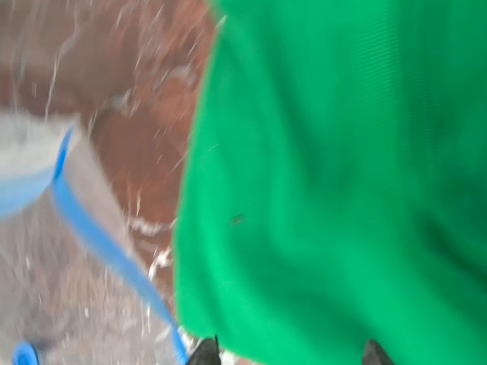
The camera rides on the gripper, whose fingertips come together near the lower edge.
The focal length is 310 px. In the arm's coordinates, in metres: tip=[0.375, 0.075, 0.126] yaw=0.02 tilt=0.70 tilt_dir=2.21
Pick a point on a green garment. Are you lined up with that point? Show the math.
Green garment: pixel (357, 217)
Where the gripper would land if lowered vertically: (345, 297)
Error right in the image ≈ 0.008 m
Error up in the image ≈ 0.037 m
Image right, in the arm's axes = (cos(yaw), sin(yaw)) = (cos(0.02), sin(0.02)) = (1.000, 0.020)
Image up, in the arm's axes = (-sin(yaw), cos(yaw)) = (-0.020, 1.000)
Move = error right × image right + error up × image up = 0.008 × (1.000, 0.020) + 0.037 × (-0.020, 1.000) = (0.007, 0.037) m
Target = tip + move = (0.375, 0.075) + (0.007, 0.037) = (0.382, 0.112) m
Length of the move = √(0.007² + 0.037²) = 0.038 m
Lined up (within 0.02 m)? 0.038 ≥ 0.02, so no
